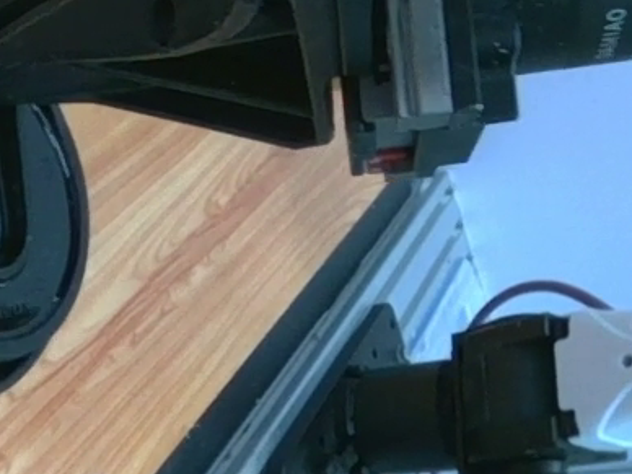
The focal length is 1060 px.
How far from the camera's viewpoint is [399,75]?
0.143m

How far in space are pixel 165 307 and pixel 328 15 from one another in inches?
13.46

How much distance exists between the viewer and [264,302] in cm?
56.6

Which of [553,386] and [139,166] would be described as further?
[553,386]

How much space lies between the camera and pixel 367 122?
7.45 inches

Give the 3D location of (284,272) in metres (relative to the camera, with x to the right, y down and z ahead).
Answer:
(-0.019, 0.021, 0.593)

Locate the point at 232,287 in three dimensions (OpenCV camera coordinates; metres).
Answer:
(-0.044, 0.026, 0.539)

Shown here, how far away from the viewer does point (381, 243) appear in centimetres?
73.9

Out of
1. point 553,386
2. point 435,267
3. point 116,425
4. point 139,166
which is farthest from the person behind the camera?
point 435,267

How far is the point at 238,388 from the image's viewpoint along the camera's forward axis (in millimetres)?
526

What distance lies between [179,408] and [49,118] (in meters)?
0.254

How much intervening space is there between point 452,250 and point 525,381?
1.076 feet

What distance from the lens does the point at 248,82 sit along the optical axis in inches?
8.22

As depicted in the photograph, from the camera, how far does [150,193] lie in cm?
48.4

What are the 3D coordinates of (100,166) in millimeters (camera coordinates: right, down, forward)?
(-93, -30, 452)

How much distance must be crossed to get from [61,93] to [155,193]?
0.880 ft

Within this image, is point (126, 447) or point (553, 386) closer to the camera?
point (126, 447)

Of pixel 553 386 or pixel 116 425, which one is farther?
pixel 553 386

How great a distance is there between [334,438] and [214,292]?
4.95 inches

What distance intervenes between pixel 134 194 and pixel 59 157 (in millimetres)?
228

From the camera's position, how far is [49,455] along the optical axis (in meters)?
0.387

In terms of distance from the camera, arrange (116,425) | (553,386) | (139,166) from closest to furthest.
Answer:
(116,425)
(139,166)
(553,386)

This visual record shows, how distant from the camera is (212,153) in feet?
1.777
